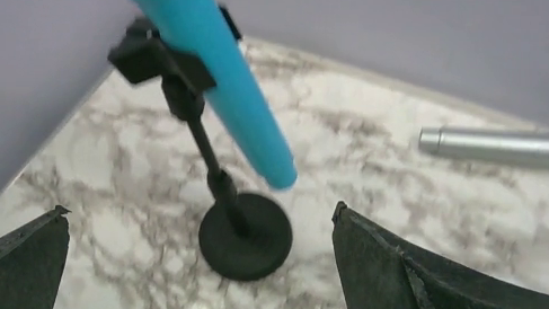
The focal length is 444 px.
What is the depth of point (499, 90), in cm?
51.0
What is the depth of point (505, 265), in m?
0.442
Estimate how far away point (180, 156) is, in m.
0.606
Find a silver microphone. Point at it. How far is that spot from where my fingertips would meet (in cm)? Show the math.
Where the fingertips would meet: pixel (199, 220), depth ≈ 14.9 cm
Silver microphone: pixel (501, 144), depth ≈ 47.8 cm
Ahead = object depth - fingertip depth = 47.8 - 14.9 = 32.9 cm
Right of the fingertips ≈ 31.6 cm
Down from the fingertips ≈ -3.8 cm
Straight-line distance = sqrt(ahead^2 + right^2 + down^2) = sqrt(32.9^2 + 31.6^2 + (-3.8)^2) = 45.8 cm
